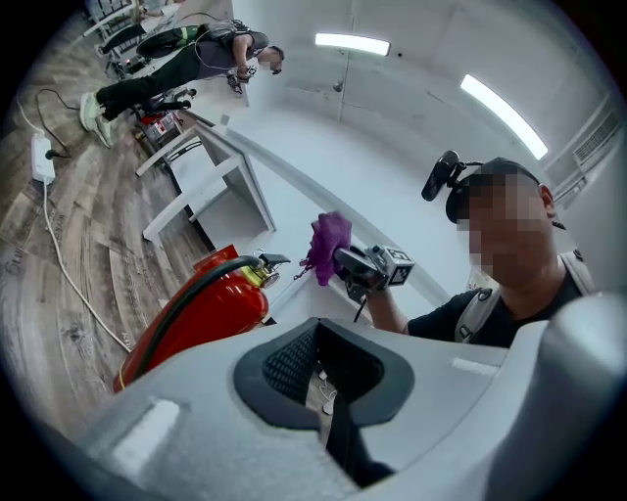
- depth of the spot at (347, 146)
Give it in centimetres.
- It's 202.8 cm away.
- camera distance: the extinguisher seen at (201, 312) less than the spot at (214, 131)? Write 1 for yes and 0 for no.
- 1
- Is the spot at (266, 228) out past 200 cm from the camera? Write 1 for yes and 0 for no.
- 0
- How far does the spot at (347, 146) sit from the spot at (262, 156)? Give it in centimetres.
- It's about 136.3 cm.
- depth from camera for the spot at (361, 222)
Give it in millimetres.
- Maybe 1610 mm.
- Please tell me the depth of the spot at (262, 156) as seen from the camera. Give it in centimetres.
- Somewhere near 208.5 cm.
